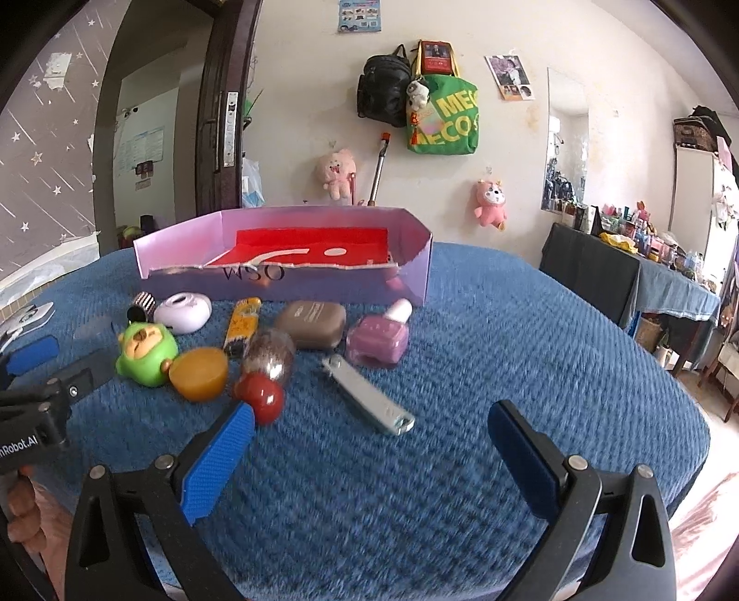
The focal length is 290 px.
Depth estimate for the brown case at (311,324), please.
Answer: The brown case at (311,324) sits about 18.2cm away.
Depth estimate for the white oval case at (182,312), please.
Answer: The white oval case at (182,312) sits about 18.3cm away.
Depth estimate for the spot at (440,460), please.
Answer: The spot at (440,460) sits about 11.2cm away.
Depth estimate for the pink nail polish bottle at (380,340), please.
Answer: The pink nail polish bottle at (380,340) sits about 17.0cm away.
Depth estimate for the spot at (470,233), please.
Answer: The spot at (470,233) sits about 128.8cm away.
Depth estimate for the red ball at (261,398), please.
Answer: The red ball at (261,398) sits about 11.8cm away.
